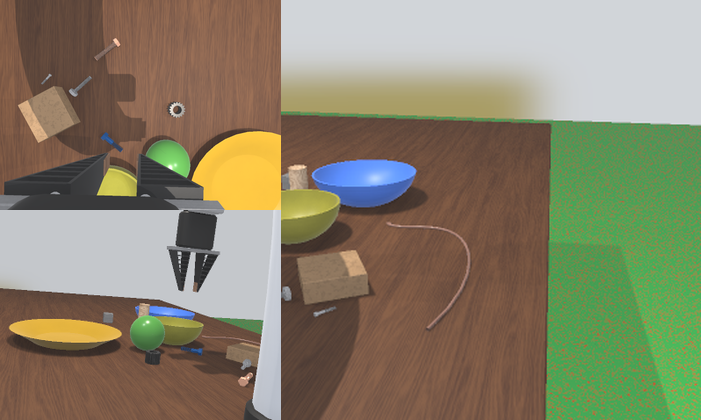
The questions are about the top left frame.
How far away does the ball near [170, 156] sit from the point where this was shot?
19.0cm
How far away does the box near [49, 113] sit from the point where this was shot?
22.6cm
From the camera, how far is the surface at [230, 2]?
23.9cm
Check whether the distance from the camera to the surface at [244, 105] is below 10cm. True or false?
false
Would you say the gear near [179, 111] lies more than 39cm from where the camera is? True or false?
false
